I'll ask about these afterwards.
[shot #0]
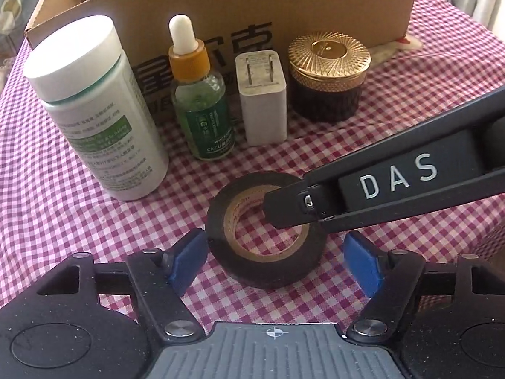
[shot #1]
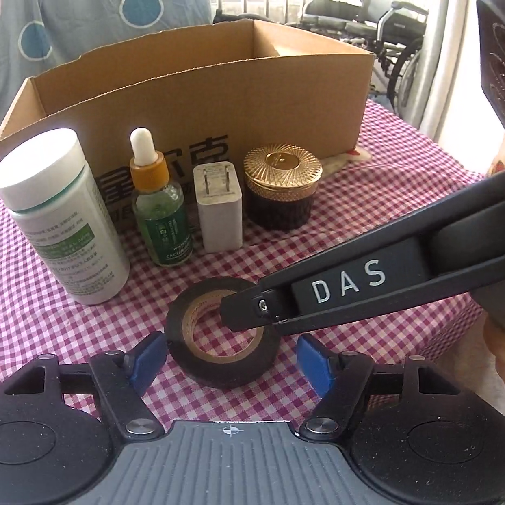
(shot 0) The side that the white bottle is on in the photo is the left.
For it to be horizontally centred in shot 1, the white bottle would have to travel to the right.
